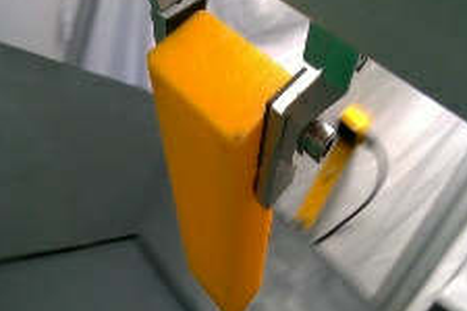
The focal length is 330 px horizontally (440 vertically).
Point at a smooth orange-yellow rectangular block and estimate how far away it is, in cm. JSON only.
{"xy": [212, 88], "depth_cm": 11.2}
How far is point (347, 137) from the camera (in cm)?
54.5
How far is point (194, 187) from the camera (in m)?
0.149
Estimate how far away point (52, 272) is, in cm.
43.0
